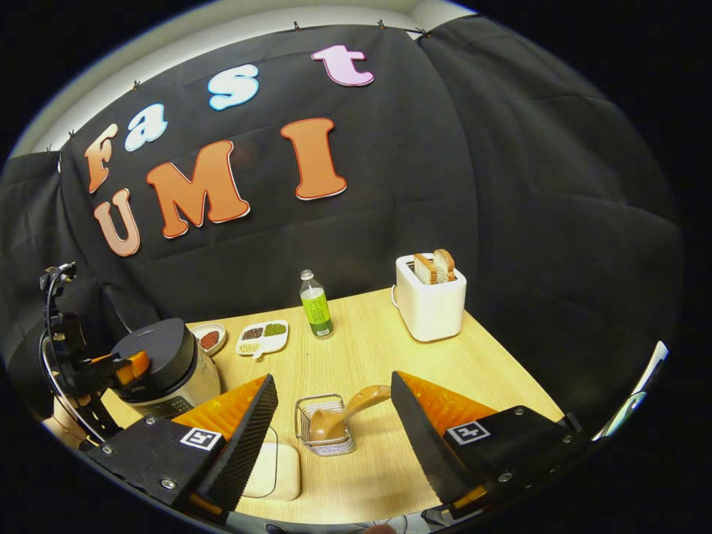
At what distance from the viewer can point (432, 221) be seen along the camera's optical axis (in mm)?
807

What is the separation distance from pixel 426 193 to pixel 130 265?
1258 mm

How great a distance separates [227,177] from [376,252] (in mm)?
591

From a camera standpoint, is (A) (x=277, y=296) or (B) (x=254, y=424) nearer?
(B) (x=254, y=424)

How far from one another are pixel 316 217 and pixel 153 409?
74.8cm

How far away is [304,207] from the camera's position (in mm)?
737

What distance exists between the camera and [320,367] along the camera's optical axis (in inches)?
19.32

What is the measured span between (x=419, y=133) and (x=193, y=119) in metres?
0.802

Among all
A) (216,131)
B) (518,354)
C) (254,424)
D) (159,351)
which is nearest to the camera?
(254,424)

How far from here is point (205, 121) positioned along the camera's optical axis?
1.773 feet

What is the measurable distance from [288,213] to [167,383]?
64.7 cm

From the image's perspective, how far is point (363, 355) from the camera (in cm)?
51.1

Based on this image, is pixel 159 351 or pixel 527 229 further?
pixel 527 229

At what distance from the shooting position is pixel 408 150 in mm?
707

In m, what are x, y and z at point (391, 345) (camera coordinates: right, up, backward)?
(0.089, -0.210, -0.528)

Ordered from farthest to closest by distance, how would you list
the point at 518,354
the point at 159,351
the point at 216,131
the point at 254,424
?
the point at 518,354 > the point at 216,131 > the point at 159,351 > the point at 254,424

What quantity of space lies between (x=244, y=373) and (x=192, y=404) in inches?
7.76

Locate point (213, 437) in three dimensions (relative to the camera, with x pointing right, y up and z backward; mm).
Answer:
(-52, -75, -55)

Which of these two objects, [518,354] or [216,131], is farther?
[518,354]

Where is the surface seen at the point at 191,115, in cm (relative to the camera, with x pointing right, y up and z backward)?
(-55.4, 62.9, -51.3)

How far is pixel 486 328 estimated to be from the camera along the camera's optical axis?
2.904 ft

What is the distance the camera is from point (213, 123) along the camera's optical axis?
55.3 centimetres

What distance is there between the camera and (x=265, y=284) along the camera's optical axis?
80.2cm
